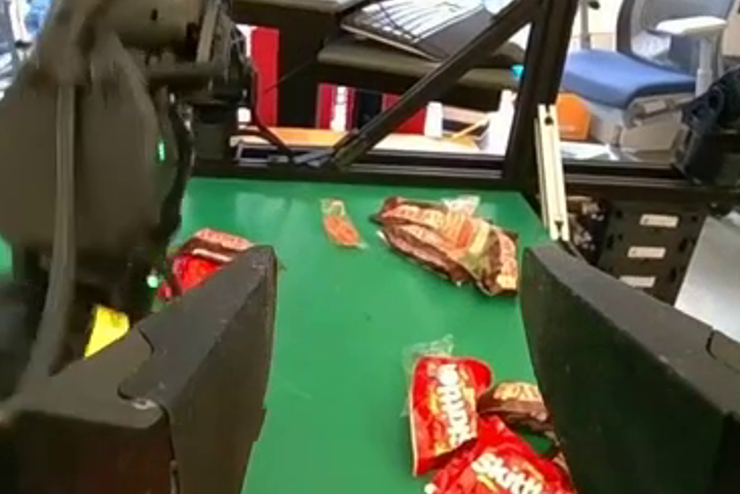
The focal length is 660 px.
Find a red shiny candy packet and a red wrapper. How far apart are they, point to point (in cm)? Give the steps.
Red shiny candy packet: at (447, 379), depth ≈ 41.1 cm
Red wrapper: at (502, 484), depth ≈ 36.4 cm
Gap in the image plane ≈ 4.9 cm
Depth gap = 41.1 - 36.4 = 4.7 cm
Straight-line distance = √(gap in the image plane² + depth gap²) = √(4.9² + 4.7²) = 6.8 cm
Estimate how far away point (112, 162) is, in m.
0.229
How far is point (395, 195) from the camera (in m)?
0.693
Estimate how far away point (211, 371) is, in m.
0.070
